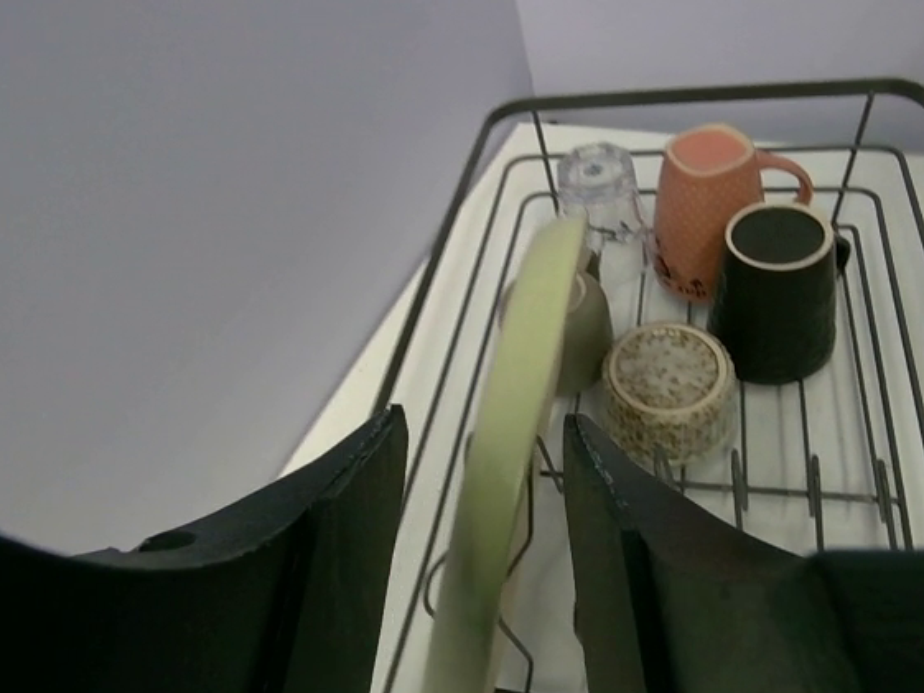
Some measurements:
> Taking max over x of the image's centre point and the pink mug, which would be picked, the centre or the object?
The object.
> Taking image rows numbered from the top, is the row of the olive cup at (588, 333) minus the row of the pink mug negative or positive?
Positive.
